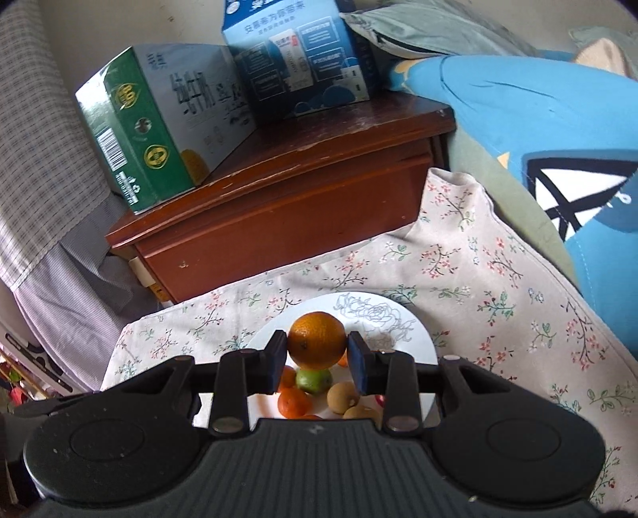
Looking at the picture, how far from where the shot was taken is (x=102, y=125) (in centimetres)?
26.3

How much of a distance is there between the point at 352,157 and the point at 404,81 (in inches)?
7.82

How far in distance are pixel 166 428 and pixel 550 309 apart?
10.10 inches

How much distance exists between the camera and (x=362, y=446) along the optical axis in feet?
0.16

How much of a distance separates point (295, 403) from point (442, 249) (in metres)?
0.25

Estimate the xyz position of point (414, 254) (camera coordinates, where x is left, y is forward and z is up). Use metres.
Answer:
(-0.122, 0.351, 0.017)

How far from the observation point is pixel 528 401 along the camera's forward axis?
55 millimetres

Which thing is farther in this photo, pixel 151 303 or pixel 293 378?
pixel 151 303

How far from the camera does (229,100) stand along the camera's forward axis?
437 millimetres

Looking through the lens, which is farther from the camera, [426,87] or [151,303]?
[151,303]

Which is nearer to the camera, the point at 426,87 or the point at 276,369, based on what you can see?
the point at 276,369

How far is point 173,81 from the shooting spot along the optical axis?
11.30 inches

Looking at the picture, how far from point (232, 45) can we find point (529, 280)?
60.1 centimetres

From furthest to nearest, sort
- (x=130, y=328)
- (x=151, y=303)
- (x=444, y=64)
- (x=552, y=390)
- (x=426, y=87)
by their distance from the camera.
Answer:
(x=151, y=303)
(x=130, y=328)
(x=426, y=87)
(x=444, y=64)
(x=552, y=390)

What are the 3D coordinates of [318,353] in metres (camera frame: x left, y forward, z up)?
(-0.002, 0.135, -0.040)

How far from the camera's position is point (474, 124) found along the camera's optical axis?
23.4 centimetres

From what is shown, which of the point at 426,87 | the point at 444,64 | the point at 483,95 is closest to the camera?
the point at 483,95

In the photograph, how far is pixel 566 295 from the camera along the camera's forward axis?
0.16 metres

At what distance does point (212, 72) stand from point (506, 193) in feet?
1.49

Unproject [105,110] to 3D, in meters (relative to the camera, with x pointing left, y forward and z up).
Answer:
(0.249, 0.250, 0.188)

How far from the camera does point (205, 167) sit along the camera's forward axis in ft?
1.13

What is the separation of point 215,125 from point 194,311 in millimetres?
280

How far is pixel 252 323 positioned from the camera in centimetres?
36.7
